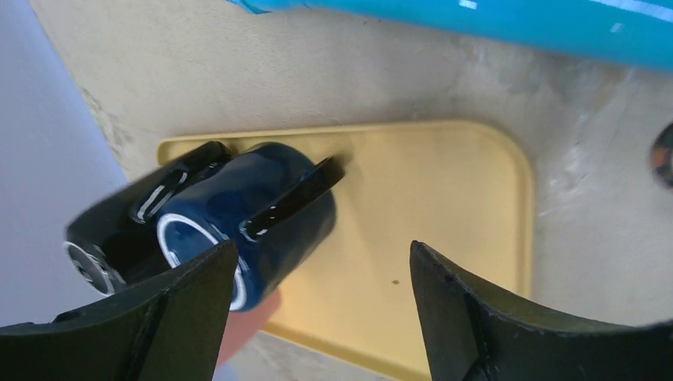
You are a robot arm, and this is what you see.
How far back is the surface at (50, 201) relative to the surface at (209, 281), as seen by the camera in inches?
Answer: 9.8 inches
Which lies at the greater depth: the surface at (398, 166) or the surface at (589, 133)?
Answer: the surface at (398, 166)
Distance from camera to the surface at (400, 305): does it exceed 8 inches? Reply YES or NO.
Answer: YES
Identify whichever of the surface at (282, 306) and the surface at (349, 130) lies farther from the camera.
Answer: the surface at (282, 306)
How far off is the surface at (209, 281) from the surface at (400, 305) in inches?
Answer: 6.9 inches
